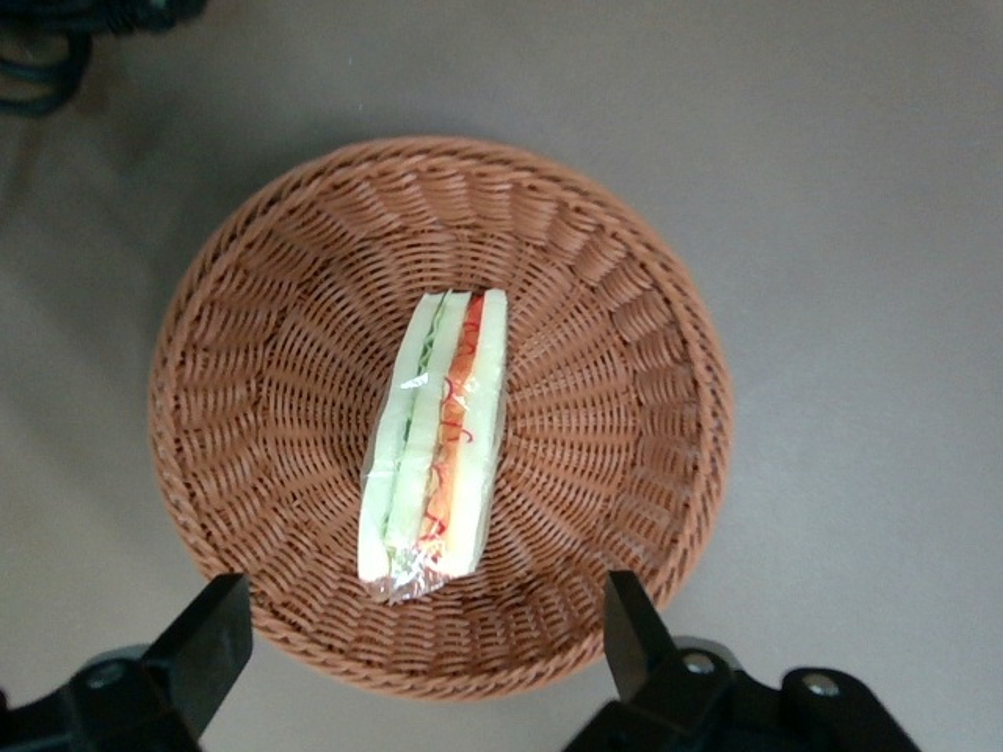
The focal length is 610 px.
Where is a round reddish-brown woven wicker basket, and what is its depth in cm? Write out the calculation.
Location: (629, 298)
Edges: (149, 419), (731, 419)
Span in pixels = 731 - 149 = 582 px
Physical span ≈ 29.6 cm
Distance = focal length × physical span / span in pixels = 610 × 29.6 / 582 = 31.0 cm
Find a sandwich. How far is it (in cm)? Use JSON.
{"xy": [434, 450], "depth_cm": 27.3}
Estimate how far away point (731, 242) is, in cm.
34.0
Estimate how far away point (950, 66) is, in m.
0.323
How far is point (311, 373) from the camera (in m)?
0.345
